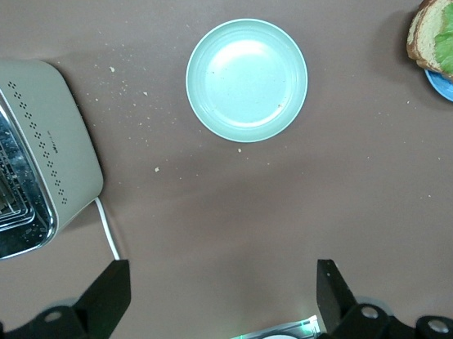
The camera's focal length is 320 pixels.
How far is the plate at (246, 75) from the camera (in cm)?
51.9
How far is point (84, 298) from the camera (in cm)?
11.5
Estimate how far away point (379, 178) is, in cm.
59.1
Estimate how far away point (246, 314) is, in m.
0.65
